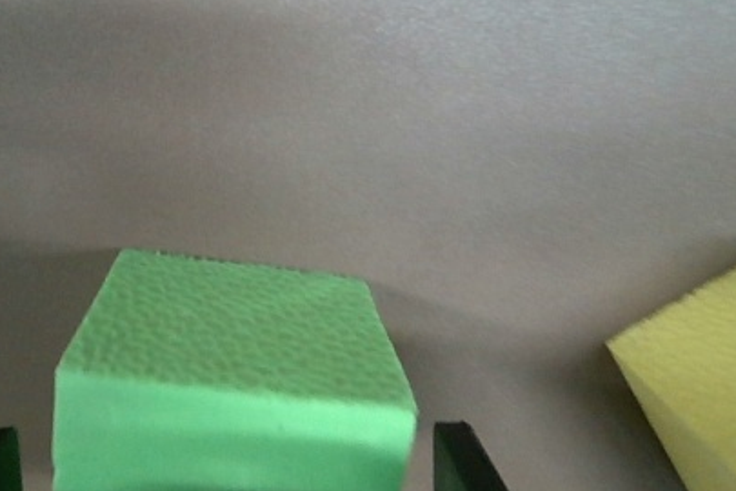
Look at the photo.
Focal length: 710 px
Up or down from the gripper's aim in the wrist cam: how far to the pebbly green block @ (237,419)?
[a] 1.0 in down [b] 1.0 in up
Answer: b
